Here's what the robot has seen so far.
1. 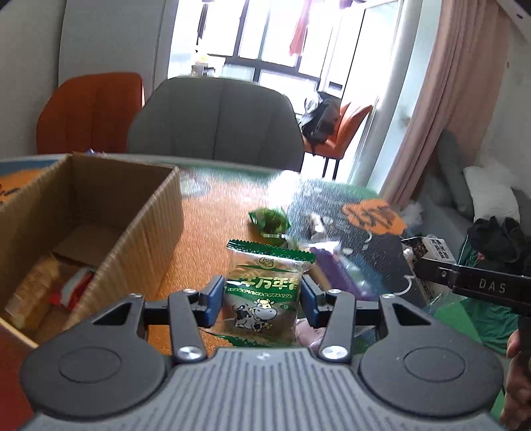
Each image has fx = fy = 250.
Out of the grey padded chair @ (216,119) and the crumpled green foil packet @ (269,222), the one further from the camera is the grey padded chair.
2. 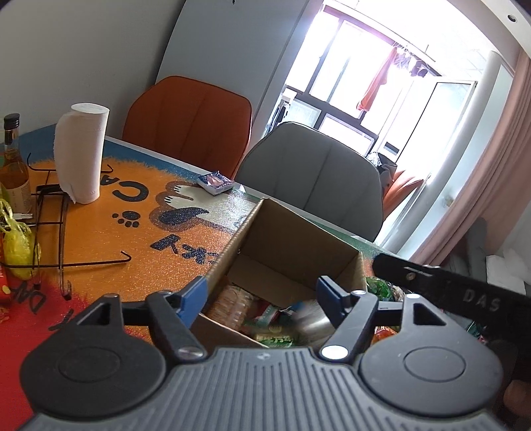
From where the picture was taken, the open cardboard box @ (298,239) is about thirty-three centimetres away.
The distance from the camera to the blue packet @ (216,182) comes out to forty-nine centimetres.
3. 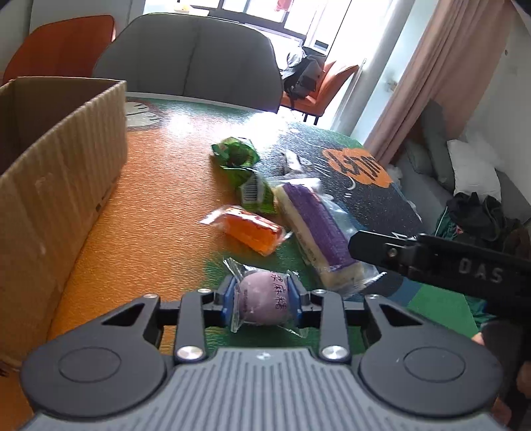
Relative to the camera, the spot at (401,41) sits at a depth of one hundred seventeen centimetres.
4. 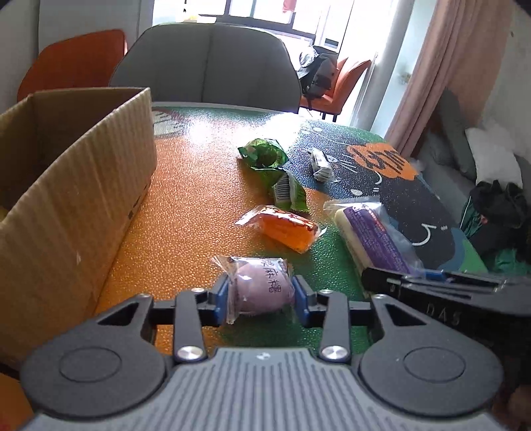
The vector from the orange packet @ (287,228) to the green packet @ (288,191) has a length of four centimetres.
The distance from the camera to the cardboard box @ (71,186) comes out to nine centimetres.
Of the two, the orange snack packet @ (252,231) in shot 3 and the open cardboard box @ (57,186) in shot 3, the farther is the orange snack packet.
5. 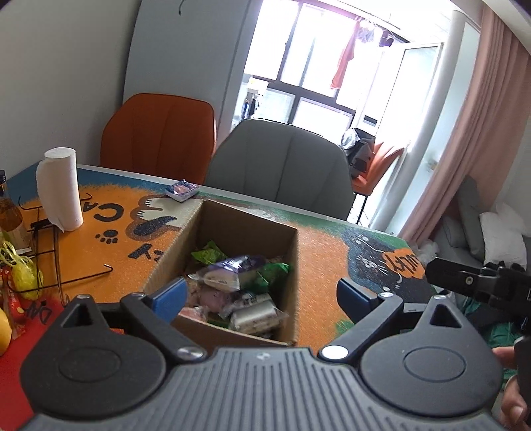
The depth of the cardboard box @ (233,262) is thirty centimetres.
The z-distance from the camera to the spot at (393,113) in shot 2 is two hundred sixty-six centimetres.
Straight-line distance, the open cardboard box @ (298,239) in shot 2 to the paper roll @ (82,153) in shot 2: thirty-two centimetres.
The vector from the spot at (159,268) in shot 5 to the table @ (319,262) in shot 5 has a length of thirty-two centimetres.
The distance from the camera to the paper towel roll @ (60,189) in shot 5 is thirty centimetres.
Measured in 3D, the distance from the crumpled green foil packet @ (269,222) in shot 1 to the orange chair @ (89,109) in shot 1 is eighty centimetres.
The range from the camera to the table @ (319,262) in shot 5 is forty-eight centimetres.
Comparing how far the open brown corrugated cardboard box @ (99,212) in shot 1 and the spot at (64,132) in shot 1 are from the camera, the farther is the spot at (64,132) in shot 1.
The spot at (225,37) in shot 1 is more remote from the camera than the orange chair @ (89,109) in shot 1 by one hundred seventy-three centimetres.
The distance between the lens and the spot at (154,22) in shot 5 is sixty-eight centimetres.
